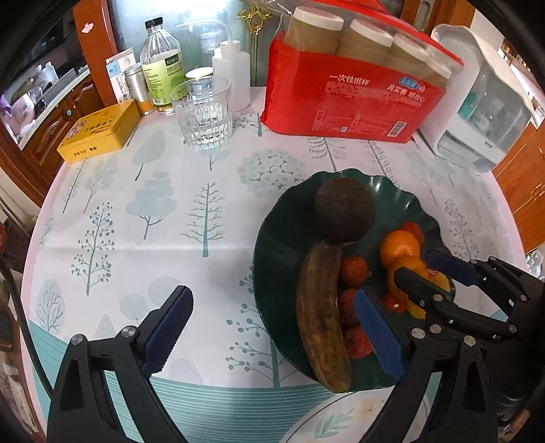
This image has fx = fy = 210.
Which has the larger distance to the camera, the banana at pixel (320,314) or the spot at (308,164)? Farther: the spot at (308,164)
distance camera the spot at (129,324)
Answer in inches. 6.7 inches from the camera.
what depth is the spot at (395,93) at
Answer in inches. It's about 8.1 inches away.
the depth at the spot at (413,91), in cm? The camera is 19.5 centimeters from the spot at (413,91).
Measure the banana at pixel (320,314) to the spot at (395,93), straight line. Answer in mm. Somewhere around 292 millimeters.
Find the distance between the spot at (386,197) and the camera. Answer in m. The spot at (386,197) sits about 0.235 meters away.
